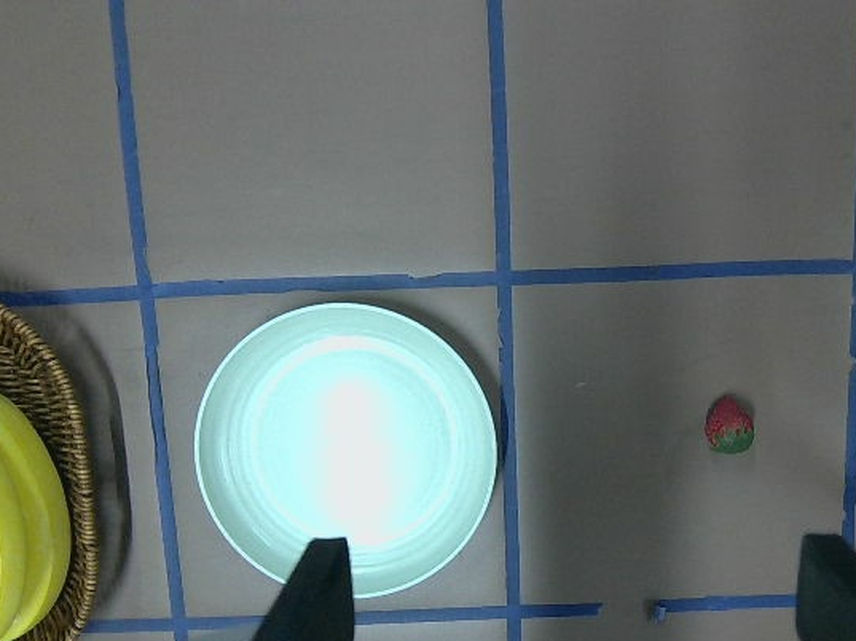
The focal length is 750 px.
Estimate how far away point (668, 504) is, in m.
0.519
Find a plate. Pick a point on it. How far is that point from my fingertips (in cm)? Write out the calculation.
Where the fingertips would meet: at (573, 560), depth ≈ 15.9 cm
Plate: at (345, 423), depth ≈ 49.9 cm
Forward = object depth - fingertip depth = 49.9 - 15.9 = 34.0 cm
Right of the fingertips ≈ -12.9 cm
Down from the fingertips ≈ -0.9 cm
Total distance = sqrt(forward^2 + right^2 + down^2) = sqrt(34.0^2 + (-12.9)^2 + (-0.9)^2) = 36.4 cm
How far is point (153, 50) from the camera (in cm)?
46.8
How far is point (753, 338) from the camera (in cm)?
50.3
